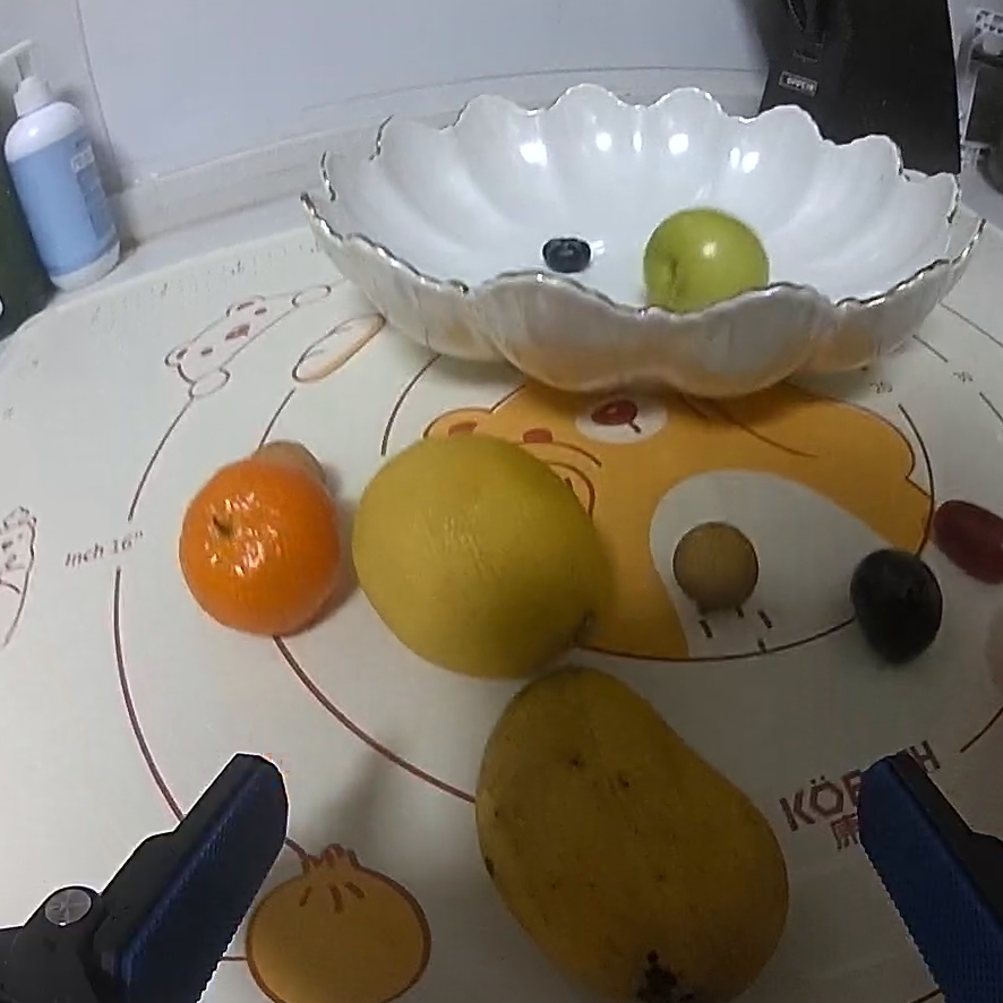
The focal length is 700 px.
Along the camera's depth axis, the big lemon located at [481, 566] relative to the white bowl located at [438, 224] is closer.
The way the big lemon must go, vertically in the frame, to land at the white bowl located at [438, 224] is up.
